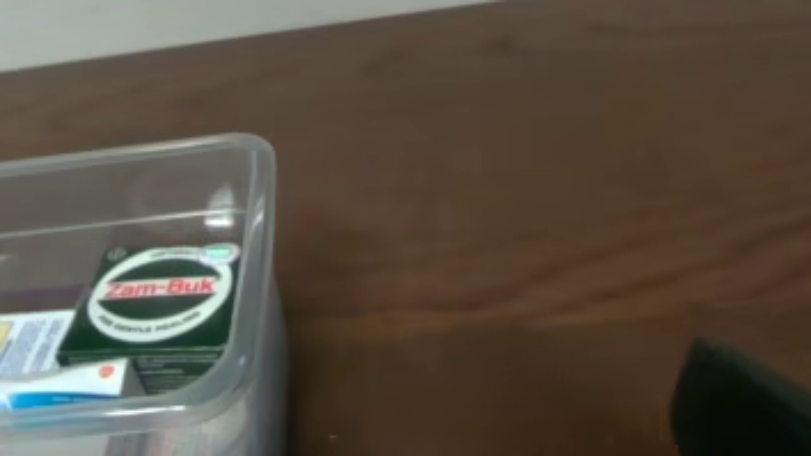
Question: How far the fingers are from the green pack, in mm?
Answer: 193

